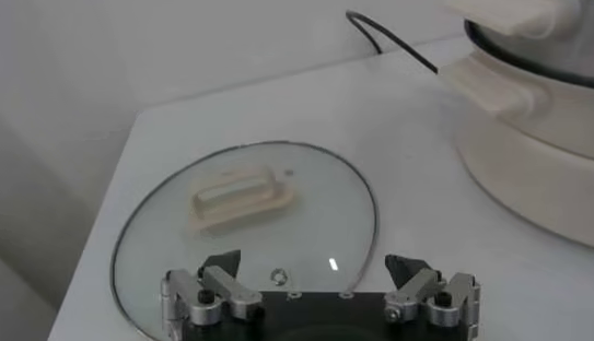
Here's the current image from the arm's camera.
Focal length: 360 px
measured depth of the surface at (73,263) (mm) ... 836
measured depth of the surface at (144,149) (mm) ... 541
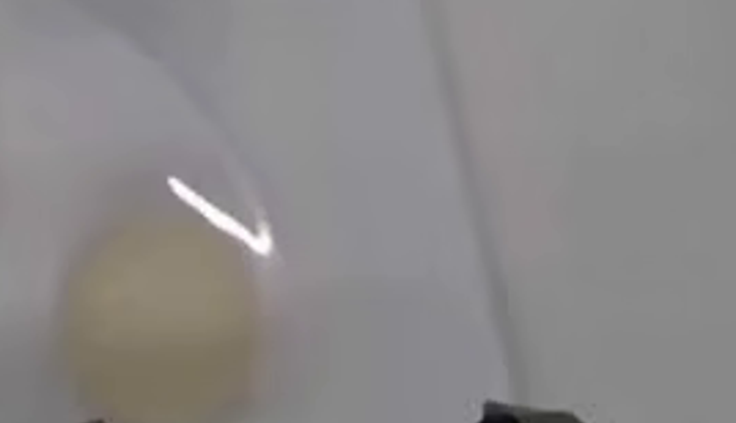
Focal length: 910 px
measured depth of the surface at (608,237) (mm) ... 486
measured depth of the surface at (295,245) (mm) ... 436
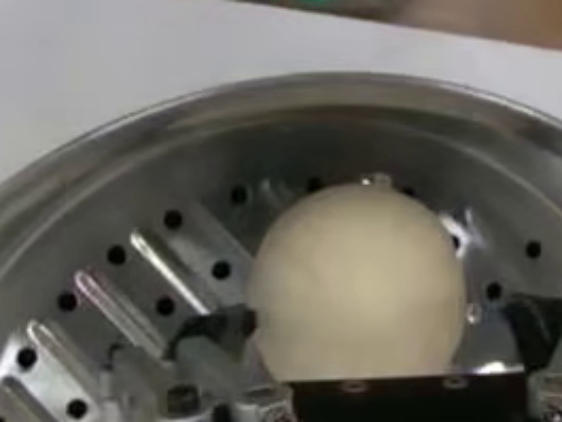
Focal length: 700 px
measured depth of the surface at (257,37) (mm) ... 396
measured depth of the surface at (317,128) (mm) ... 251
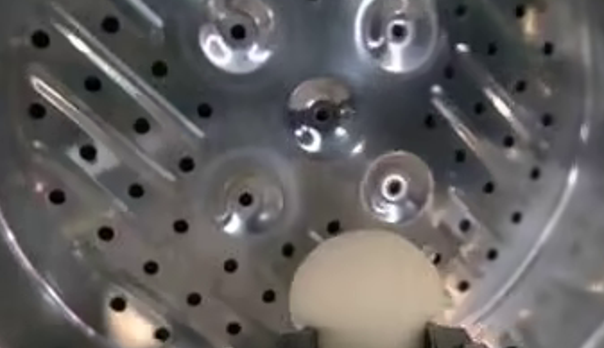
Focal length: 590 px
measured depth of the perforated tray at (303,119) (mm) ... 270
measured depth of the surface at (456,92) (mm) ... 286
